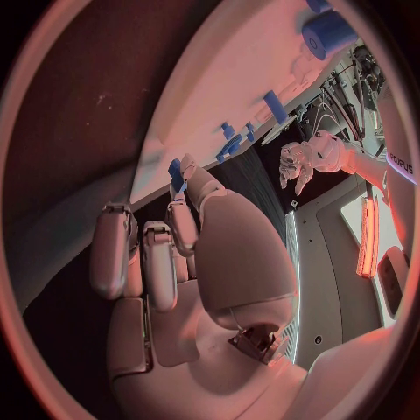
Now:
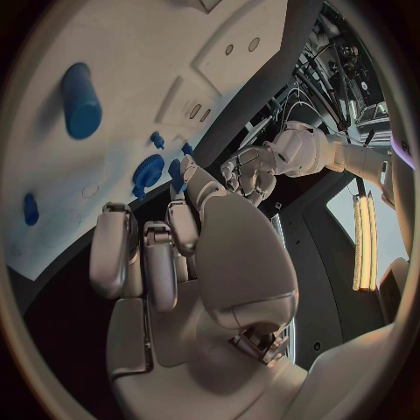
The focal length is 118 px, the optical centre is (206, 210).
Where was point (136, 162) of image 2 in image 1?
[233, 135]
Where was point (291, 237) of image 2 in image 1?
[304, 236]
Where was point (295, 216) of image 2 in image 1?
[309, 216]
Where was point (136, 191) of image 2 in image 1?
[219, 155]
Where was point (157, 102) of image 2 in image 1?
[260, 107]
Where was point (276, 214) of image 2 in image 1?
[291, 212]
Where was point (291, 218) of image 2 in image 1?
[306, 217]
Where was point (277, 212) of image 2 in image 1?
[292, 209]
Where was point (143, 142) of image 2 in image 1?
[243, 125]
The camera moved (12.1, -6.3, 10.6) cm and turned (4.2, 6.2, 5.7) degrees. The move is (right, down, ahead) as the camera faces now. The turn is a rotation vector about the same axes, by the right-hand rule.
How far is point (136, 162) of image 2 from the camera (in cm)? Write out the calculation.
In image 1: (233, 135)
Lens distortion: too large to triangulate
Estimated depth: about 14.9 cm
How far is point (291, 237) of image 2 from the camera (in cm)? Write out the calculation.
In image 1: (304, 236)
Lens distortion: too large to triangulate
Estimated depth: about 205.4 cm
